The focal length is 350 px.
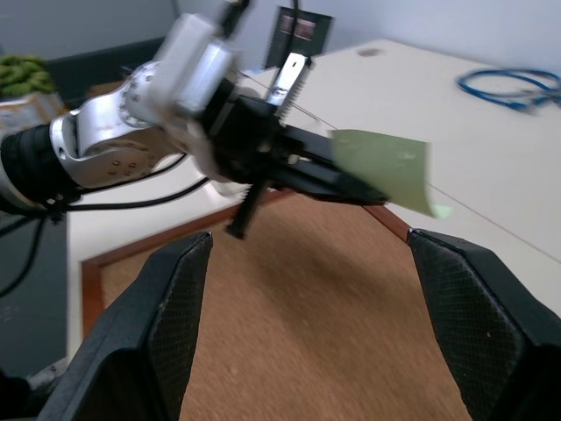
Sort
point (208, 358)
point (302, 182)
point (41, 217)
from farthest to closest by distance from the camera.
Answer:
point (41, 217)
point (208, 358)
point (302, 182)

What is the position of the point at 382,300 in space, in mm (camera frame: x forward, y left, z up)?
(257, -80, -66)

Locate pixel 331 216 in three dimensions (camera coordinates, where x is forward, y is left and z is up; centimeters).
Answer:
(34.2, -5.5, -0.5)

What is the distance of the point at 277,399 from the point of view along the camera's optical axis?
21.0 centimetres

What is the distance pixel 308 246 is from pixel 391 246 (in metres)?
0.07

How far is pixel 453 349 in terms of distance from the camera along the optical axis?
0.08 metres

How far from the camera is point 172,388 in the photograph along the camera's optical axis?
0.218 ft

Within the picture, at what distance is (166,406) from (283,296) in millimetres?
211

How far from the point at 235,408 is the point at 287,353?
0.05 meters

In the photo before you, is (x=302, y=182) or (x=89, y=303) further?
(x=89, y=303)

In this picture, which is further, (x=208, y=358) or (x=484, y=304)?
(x=208, y=358)

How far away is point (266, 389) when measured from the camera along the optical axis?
21.6 cm

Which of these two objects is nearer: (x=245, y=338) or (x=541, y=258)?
(x=245, y=338)

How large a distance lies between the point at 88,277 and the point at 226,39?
26.2 centimetres

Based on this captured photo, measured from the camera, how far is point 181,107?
16.9 cm

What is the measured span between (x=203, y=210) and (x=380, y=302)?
217 mm

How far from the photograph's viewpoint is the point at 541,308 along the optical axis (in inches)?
2.41

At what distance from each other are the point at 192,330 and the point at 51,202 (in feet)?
0.83

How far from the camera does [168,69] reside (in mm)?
164

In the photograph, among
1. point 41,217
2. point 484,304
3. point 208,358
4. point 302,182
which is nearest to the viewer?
point 484,304

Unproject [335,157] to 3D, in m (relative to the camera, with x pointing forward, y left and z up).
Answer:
(0.189, -0.033, 0.030)

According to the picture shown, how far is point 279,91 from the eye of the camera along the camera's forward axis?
20.0 cm

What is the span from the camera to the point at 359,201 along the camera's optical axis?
190mm
